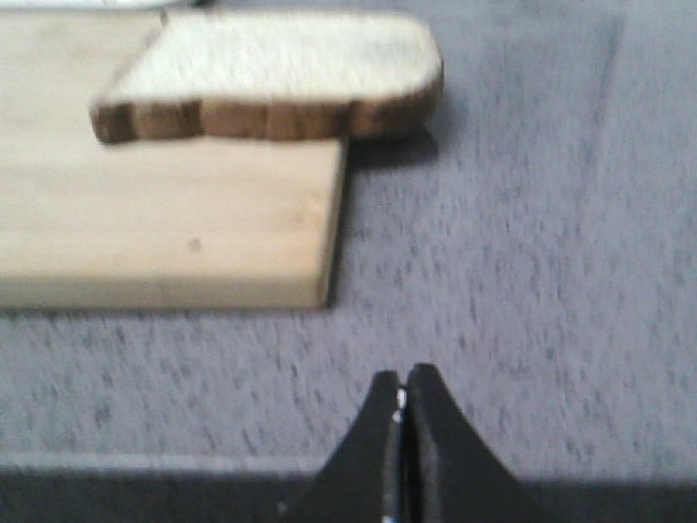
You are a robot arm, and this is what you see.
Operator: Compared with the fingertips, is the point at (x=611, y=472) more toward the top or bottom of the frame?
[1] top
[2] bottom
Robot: [2]
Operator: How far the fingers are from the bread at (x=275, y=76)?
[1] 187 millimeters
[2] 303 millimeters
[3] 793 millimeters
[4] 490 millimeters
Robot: [1]
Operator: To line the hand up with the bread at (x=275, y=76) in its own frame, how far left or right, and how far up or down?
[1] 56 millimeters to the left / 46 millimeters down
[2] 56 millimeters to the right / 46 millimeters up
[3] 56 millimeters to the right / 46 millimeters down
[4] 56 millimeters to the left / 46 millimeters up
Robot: [4]
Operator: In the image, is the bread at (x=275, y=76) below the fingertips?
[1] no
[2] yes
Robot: [1]
